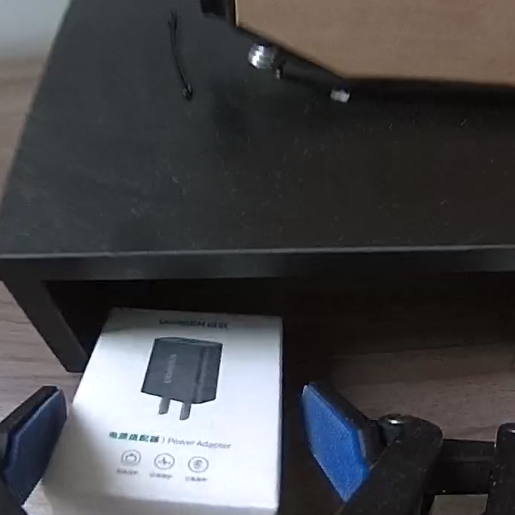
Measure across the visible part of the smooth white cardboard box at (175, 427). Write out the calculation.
Real size ≈ 4.8 cm
Opposite edges: (66, 423), (280, 432)
Size in the image = sqrt((280 - 66)^2 + (432 - 423)^2) = 214 px
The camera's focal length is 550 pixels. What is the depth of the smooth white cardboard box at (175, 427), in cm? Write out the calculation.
Depth = focal length * real size / size in the image = 550 * 4.8 / 214 = 12.3 cm
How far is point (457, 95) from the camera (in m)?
0.15
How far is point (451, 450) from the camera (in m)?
0.08
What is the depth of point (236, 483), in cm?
10.6
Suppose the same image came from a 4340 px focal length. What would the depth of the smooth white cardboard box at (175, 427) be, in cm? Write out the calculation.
Depth = focal length * real size / size in the image = 4340 * 4.8 / 214 = 97.3 cm
